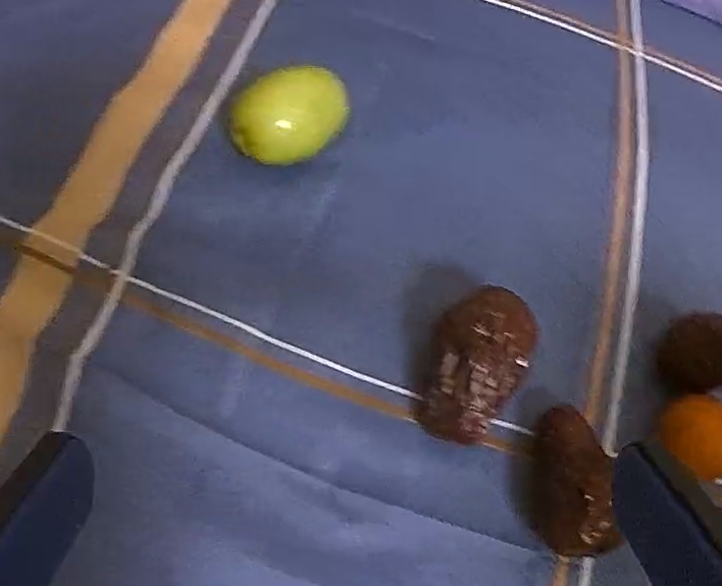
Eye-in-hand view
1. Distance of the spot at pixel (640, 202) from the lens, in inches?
Approximately 10.5 inches
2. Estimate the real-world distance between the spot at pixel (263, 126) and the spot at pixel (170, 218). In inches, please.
Approximately 2.1 inches
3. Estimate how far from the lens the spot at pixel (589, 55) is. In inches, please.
Approximately 12.0 inches
